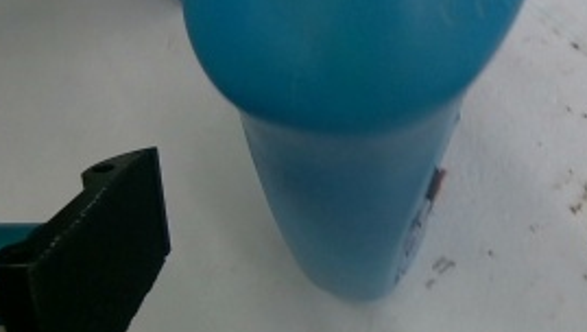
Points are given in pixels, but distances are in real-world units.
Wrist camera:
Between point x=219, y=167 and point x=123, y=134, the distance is 5.5 centimeters.
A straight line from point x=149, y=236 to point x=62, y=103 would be 19.7 centimeters long.
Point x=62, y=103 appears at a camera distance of 25.8 centimeters.
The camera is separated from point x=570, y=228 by 19.8 centimeters.
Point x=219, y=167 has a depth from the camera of 23.2 centimeters.
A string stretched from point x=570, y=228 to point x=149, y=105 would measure 20.9 centimeters.
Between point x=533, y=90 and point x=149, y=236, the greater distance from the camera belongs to point x=533, y=90.
